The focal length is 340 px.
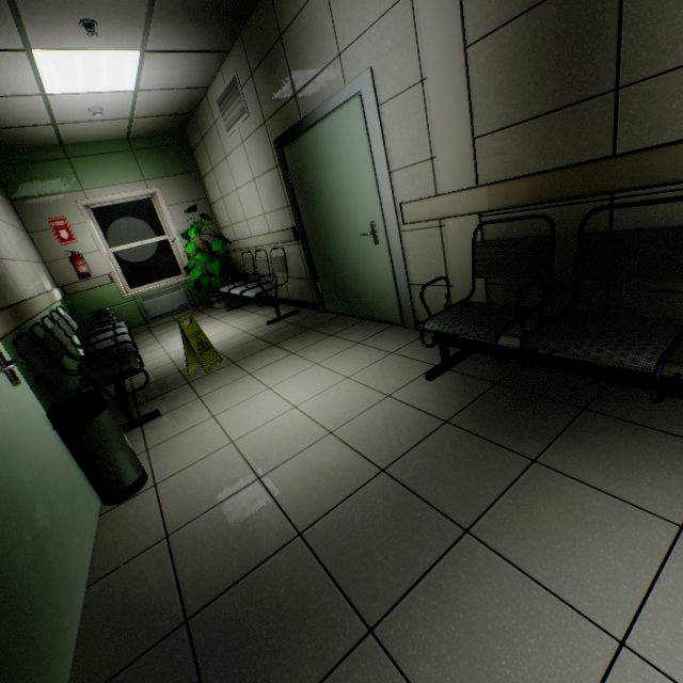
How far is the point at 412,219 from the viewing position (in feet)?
9.29

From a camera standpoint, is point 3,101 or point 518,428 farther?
point 3,101

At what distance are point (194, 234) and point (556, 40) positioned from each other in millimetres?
6084

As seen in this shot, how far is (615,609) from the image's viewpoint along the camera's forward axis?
1.01 metres

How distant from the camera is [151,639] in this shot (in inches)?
49.3

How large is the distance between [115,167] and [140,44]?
10.5 ft

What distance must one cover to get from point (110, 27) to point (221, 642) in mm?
4749

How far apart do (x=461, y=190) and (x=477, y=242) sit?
383 millimetres

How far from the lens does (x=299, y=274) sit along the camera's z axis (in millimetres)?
5016

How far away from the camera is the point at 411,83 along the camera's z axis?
7.93 ft

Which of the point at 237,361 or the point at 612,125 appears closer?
the point at 612,125

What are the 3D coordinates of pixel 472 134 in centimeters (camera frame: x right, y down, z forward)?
(84, -133, 220)

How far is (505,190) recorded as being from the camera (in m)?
2.14

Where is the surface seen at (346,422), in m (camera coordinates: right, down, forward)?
(0.03, 0.52, 2.22)

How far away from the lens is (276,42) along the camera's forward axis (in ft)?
11.1

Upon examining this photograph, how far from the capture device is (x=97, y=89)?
4.18 metres

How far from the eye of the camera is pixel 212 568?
1.46 metres

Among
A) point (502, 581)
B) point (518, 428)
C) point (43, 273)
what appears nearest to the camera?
point (502, 581)

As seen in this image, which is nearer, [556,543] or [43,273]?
[556,543]

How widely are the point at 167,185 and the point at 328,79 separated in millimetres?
4812

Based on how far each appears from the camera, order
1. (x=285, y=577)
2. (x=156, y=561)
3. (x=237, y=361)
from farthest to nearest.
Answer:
(x=237, y=361) → (x=156, y=561) → (x=285, y=577)

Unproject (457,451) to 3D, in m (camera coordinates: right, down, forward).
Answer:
(0.59, 0.57, 1.75)

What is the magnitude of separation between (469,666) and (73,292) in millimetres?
7354
